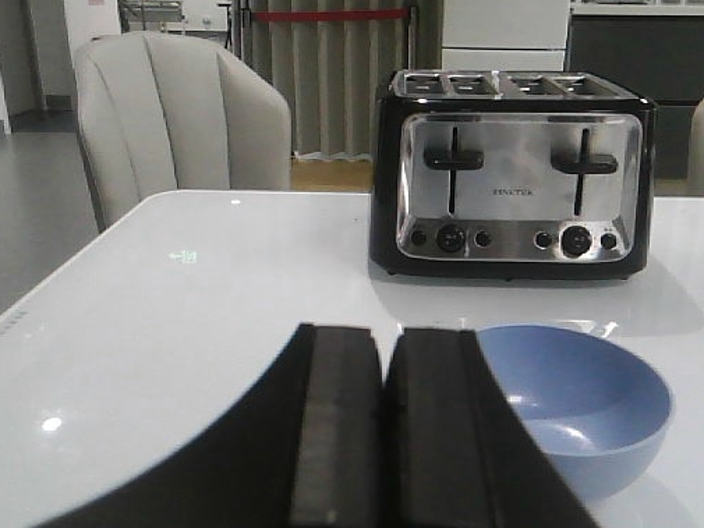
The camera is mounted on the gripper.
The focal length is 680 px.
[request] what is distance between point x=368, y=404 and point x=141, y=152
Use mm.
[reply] around 1506mm
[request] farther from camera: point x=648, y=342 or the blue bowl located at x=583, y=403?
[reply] point x=648, y=342
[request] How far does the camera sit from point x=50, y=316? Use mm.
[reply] around 615mm
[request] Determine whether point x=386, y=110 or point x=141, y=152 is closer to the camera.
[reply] point x=386, y=110
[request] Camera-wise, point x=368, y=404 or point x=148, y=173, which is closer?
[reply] point x=368, y=404
